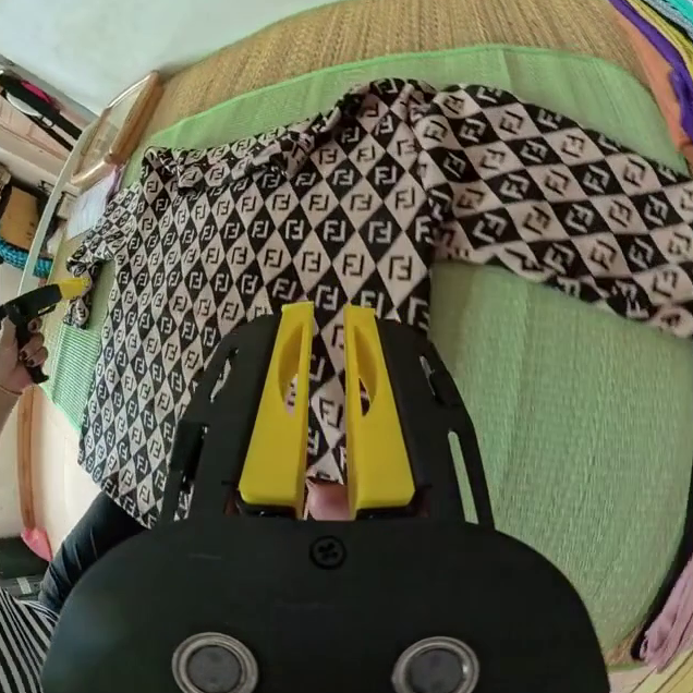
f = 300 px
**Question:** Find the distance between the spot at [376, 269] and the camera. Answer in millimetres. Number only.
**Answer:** 318

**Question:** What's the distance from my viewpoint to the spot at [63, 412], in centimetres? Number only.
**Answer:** 61.1

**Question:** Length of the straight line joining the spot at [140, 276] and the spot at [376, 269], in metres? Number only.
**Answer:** 0.482

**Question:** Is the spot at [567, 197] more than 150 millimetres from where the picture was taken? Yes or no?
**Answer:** yes

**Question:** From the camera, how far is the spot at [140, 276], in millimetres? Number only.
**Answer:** 505

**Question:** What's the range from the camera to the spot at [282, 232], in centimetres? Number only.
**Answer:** 38.0

